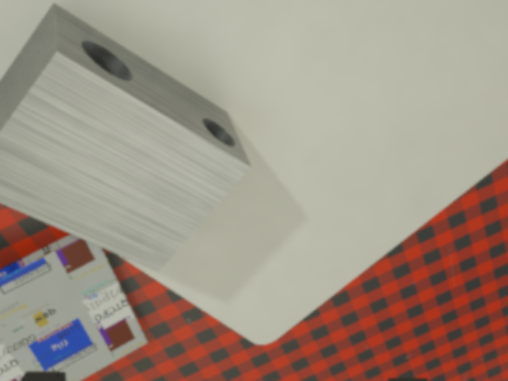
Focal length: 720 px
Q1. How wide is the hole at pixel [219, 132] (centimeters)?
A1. 2 centimetres.

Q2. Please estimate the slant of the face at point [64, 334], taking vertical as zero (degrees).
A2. 76 degrees.

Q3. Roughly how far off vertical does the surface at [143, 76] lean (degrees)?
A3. 0 degrees.

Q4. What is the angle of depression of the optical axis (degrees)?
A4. 52 degrees.

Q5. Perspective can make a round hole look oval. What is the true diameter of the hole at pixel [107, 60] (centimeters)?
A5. 2 centimetres.

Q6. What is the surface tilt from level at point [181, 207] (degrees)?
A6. 0 degrees.

